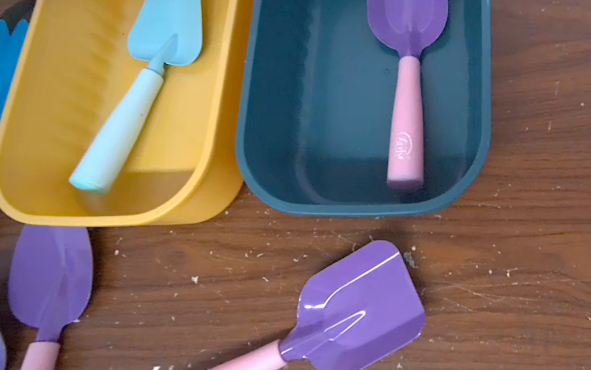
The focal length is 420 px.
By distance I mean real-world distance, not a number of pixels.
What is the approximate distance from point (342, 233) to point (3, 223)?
0.974ft

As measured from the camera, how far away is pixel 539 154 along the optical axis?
28.2 centimetres

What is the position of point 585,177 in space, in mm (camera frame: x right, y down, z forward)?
(212, -5, 265)

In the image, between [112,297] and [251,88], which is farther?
[112,297]

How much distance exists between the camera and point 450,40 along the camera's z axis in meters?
0.326

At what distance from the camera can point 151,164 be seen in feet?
1.322

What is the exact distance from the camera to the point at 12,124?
374 millimetres

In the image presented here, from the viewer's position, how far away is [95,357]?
0.378m

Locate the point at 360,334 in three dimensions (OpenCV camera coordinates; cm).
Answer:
(4.5, 9.4, 28.3)

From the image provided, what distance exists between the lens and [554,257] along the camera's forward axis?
0.261 metres

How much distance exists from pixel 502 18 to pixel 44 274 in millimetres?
419

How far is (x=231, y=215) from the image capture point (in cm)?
36.6

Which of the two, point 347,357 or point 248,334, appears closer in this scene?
point 347,357

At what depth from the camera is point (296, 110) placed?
1.168ft

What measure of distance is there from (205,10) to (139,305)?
0.798 feet

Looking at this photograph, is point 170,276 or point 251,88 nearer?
point 251,88

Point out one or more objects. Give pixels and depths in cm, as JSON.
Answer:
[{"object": "yellow box", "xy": [23, 108], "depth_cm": 37.9}]

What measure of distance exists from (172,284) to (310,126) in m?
0.157
